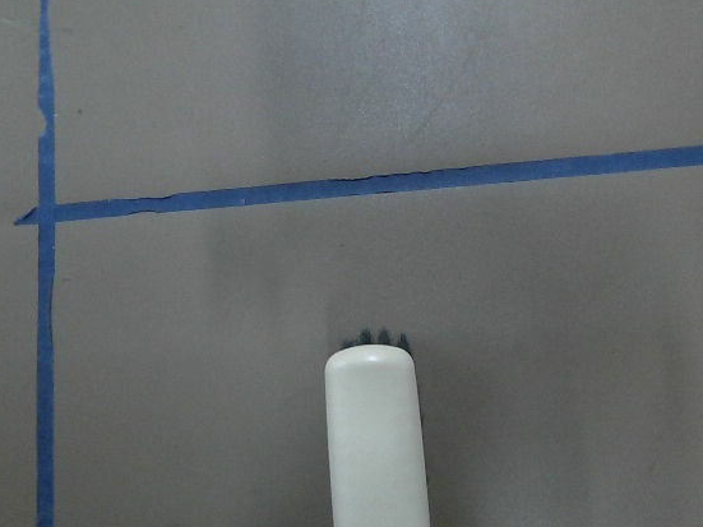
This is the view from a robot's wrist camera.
Next, the distance between the spot at pixel (679, 273) and the spot at pixel (683, 522). Give it in centimeters. No need to be exact. Number only. Answer: 12
Seen from the camera, which is farther off, the spot at pixel (377, 354) or the spot at pixel (486, 360)? Answer: spot at pixel (486, 360)
Work out how far the spot at pixel (679, 273) is from the camera's viewpoint. Give it in centimeters. No need to be exact. Number only. Answer: 29
In this photo, does the spot at pixel (314, 435) lie less than 40 cm from the point the shot was taken from? Answer: yes
